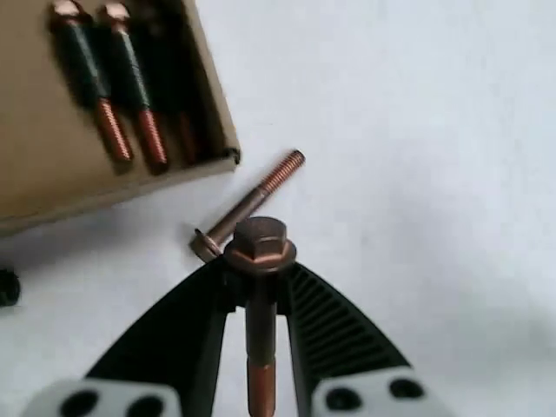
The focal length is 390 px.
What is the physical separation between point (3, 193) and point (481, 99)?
27.2cm

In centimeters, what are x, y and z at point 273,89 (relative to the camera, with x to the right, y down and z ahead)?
(-0.3, -6.8, 22.5)

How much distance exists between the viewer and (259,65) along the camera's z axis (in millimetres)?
225

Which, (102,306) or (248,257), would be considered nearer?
(248,257)

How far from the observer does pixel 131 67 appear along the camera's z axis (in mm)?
202

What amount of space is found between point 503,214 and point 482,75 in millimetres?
85

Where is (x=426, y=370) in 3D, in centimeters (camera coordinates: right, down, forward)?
(8.5, 9.3, 22.5)

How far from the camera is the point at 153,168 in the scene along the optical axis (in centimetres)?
21.1

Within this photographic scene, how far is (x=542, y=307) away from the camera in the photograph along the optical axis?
23.5cm

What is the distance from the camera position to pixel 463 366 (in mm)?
228

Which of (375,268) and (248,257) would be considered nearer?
(248,257)

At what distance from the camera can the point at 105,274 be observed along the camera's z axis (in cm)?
21.0

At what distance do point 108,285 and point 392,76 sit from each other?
0.199 metres

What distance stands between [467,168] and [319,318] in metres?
0.175

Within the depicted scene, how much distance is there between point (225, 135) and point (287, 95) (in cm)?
6.6

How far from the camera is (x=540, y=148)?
239 mm

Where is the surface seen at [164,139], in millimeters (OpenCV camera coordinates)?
(-61, -37, 211)

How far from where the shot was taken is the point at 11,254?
20.6 centimetres

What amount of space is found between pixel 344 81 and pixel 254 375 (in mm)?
166

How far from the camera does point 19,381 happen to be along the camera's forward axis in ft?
0.663

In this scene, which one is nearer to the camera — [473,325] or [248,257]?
[248,257]
